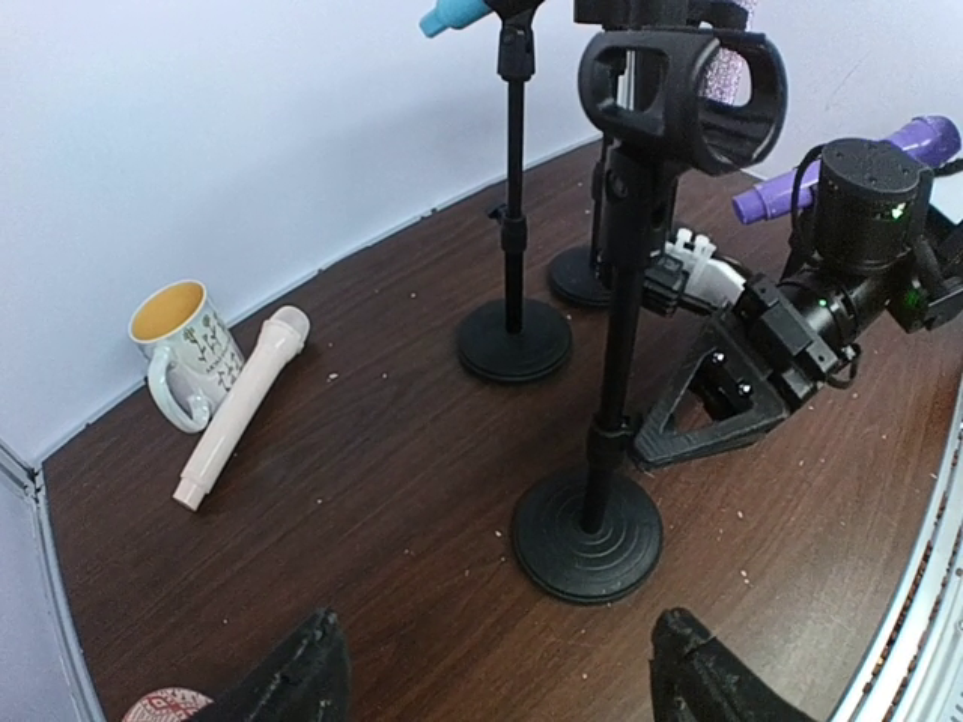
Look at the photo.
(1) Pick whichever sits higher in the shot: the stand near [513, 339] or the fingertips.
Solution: the stand near [513, 339]
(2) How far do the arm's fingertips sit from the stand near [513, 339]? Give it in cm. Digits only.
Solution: 40.5
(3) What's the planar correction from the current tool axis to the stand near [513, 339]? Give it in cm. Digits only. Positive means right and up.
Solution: 1.3, -8.1
